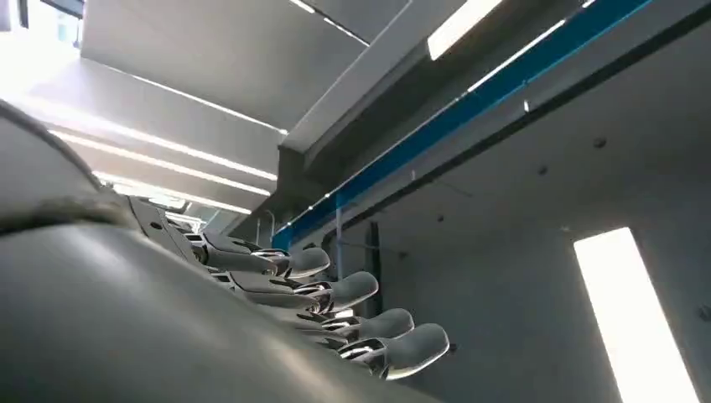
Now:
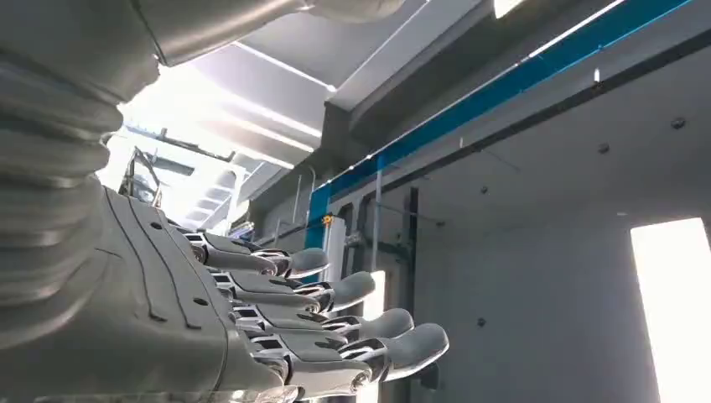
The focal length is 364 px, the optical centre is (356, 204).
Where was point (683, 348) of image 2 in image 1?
[634, 350]
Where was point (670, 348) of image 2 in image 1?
[623, 351]
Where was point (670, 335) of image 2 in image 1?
[621, 339]
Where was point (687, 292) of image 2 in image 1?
[629, 296]
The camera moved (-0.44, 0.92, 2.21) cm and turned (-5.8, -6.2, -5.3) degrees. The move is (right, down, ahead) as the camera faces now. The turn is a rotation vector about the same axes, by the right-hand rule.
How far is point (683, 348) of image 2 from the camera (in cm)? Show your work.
Same point in image 1: (634, 350)
Lens distortion: small
With the camera's turn undone = (634, 350) rotated by (5.8, 6.2, 5.3) degrees = (674, 348)
Parallax in x = 674 - 683 = -9 px, too small to triangulate
Depth ≈ 102.8 cm
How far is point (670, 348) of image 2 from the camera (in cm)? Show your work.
Same point in image 1: (623, 351)
Lens distortion: small
With the camera's turn undone = (623, 351) rotated by (5.8, 6.2, 5.3) degrees = (662, 347)
Parallax in x = 662 - 670 = -8 px, too small to triangulate
Depth ≈ 104.7 cm
